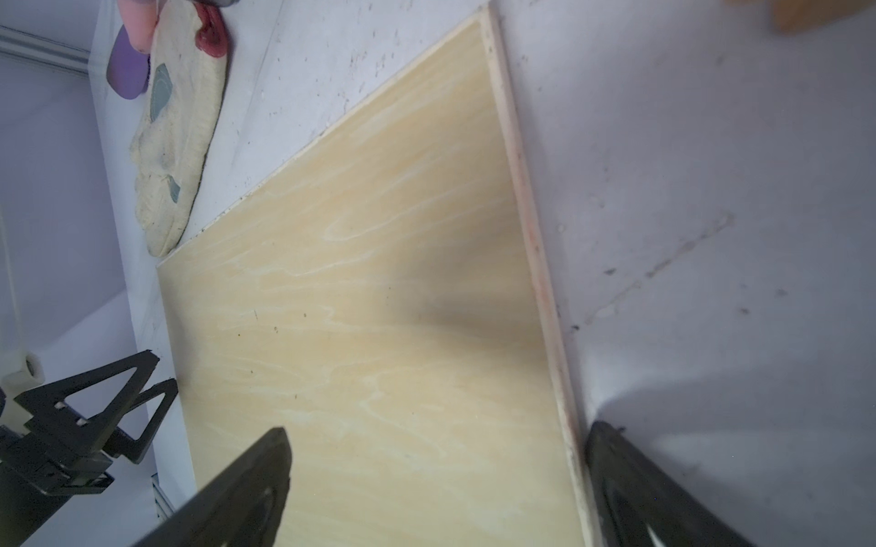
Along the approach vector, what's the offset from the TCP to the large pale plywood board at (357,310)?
The large pale plywood board at (357,310): 0.064 m.
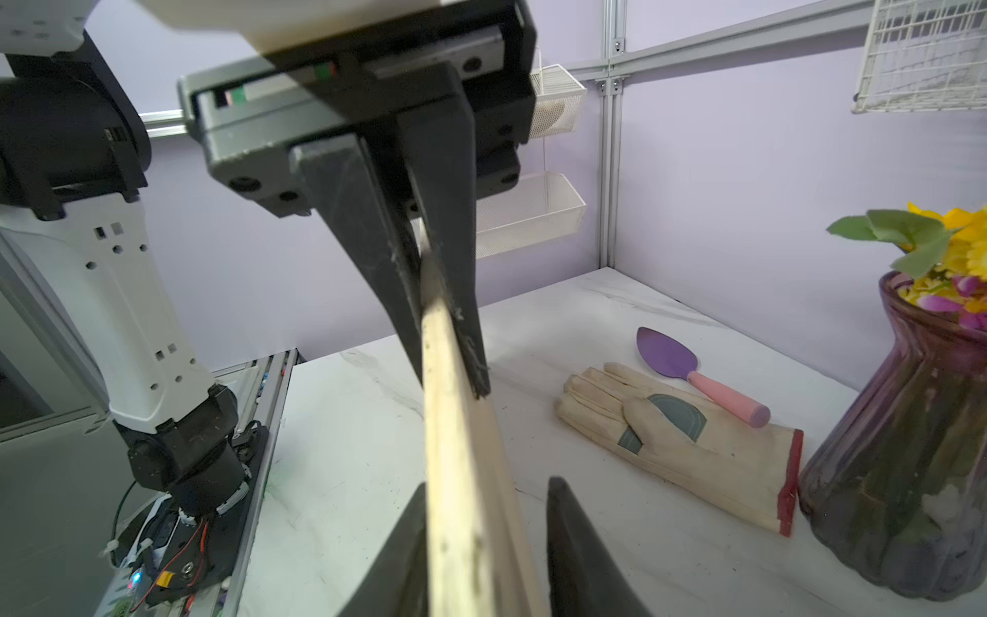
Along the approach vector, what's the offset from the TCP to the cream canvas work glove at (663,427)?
The cream canvas work glove at (663,427): 0.235 m.
